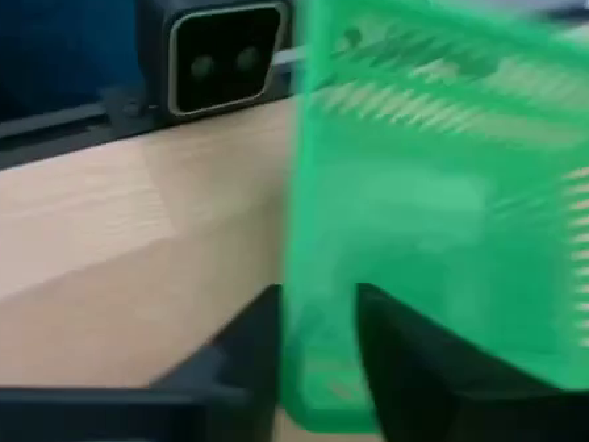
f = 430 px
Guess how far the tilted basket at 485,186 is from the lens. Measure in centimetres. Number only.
20.3
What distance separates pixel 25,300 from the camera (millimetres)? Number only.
135
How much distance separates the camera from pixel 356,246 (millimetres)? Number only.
173
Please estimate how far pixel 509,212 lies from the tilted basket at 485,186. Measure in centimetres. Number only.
1.8
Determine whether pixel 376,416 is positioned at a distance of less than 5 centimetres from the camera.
nope
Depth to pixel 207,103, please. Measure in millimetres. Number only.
169
